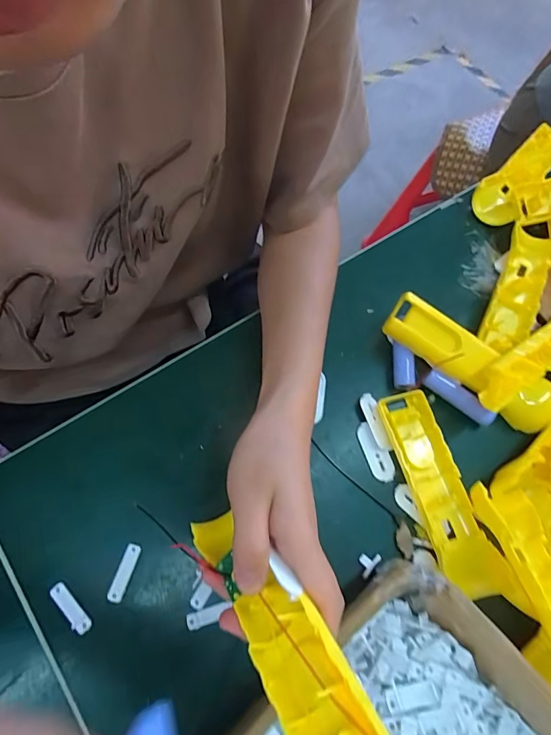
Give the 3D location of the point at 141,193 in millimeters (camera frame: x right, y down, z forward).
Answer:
(-83, -108, 252)

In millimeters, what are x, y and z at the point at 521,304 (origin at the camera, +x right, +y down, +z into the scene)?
(238, -61, 394)

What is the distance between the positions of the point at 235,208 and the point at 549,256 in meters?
0.312

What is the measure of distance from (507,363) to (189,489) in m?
0.259

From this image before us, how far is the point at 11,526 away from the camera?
11.96 inches

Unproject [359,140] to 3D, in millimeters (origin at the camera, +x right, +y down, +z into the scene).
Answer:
(74, -198, 355)

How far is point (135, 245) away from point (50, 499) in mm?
206

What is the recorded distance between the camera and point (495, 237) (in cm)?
43.9

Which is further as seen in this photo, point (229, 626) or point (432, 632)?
point (432, 632)

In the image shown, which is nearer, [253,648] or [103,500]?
[253,648]

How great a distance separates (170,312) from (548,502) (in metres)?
0.391

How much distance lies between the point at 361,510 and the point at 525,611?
0.443 feet

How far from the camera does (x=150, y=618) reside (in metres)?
0.294

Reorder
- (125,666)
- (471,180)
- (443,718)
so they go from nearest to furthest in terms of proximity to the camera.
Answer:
(443,718) → (125,666) → (471,180)

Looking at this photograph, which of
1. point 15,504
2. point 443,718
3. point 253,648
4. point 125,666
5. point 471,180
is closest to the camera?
point 253,648

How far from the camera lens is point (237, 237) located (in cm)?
37.9

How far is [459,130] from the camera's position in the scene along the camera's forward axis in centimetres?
89.9

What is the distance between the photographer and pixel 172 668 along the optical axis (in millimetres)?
284

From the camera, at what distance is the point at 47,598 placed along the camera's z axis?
285mm

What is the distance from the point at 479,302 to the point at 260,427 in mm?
283

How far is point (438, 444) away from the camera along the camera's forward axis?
341 millimetres

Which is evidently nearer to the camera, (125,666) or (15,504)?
(125,666)

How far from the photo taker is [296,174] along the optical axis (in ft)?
1.020
